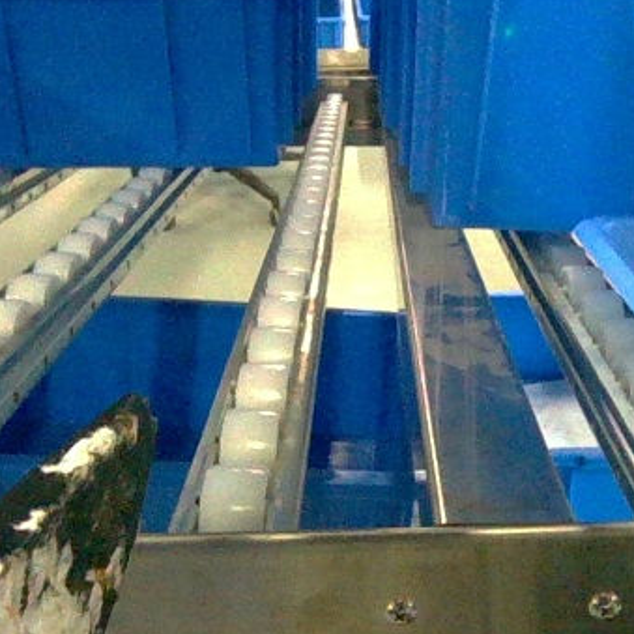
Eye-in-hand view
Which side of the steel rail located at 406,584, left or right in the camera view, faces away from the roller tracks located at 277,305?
right
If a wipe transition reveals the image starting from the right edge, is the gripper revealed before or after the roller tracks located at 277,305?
before
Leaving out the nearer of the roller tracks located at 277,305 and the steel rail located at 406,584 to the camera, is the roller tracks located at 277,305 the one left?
yes
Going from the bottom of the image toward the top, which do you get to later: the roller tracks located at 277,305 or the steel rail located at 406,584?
the roller tracks
